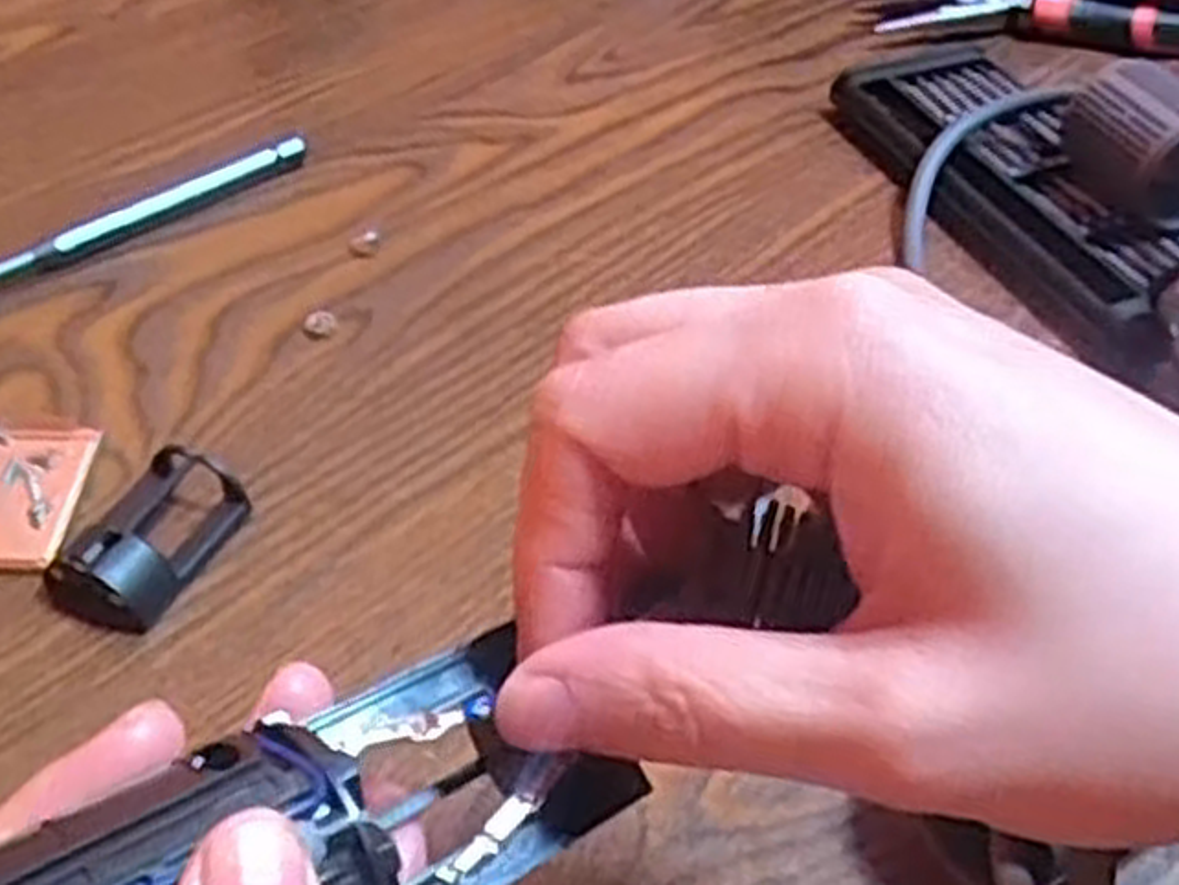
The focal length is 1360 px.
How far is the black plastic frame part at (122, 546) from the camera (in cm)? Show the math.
Endpoints: (219, 464), (79, 620)
Real span ~ 5.1 cm
Span in the image = sqrt((219 - 79)**2 + (620 - 464)**2) = 210 px
Depth = focal length * real span / span in the image = 1360 * 5.1 / 210 = 33.0 cm
